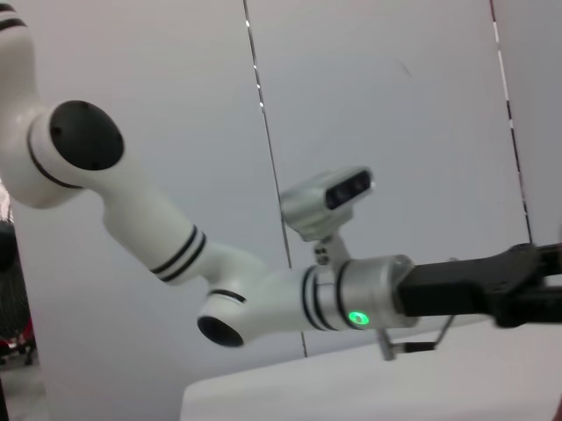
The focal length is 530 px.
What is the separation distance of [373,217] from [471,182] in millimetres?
173

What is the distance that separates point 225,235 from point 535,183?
0.496 m

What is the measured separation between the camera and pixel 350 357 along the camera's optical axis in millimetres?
789

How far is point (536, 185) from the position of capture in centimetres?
85.0

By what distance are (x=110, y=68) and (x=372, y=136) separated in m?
0.411

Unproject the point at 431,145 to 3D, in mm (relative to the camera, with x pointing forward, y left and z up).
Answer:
(857, -232, 107)

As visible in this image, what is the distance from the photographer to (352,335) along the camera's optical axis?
0.838m

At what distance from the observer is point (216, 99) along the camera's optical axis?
2.664 ft

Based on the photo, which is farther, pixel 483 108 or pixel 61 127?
pixel 483 108

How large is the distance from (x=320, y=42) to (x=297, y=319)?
0.501 metres

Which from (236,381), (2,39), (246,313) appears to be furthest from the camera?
(236,381)

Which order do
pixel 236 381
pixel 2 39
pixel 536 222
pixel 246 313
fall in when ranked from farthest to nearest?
pixel 536 222
pixel 236 381
pixel 246 313
pixel 2 39

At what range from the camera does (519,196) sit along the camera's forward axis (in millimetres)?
876

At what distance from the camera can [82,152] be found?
442 mm

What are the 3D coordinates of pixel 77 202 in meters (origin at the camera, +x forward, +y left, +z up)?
(0.786, 0.307, 0.014)

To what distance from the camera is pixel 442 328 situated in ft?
2.598

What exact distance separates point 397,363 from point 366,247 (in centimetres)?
19.0

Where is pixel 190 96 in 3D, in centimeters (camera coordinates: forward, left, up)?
(80.7, 14.7, 17.5)

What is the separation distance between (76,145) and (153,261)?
127 mm

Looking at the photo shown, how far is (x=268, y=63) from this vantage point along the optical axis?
82.3cm

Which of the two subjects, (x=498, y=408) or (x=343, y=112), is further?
(x=343, y=112)

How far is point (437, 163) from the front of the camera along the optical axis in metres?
0.859

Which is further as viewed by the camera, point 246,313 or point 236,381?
point 236,381
